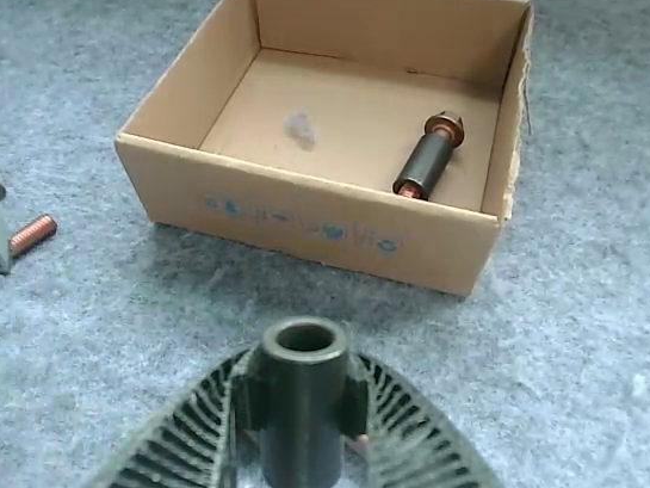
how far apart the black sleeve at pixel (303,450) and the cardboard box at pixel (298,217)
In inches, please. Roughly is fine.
5
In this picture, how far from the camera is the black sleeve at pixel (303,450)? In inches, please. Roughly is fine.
4
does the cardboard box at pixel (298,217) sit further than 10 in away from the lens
No.
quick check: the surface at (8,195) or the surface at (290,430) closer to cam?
surface at (290,430)
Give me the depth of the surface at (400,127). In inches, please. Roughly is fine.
12
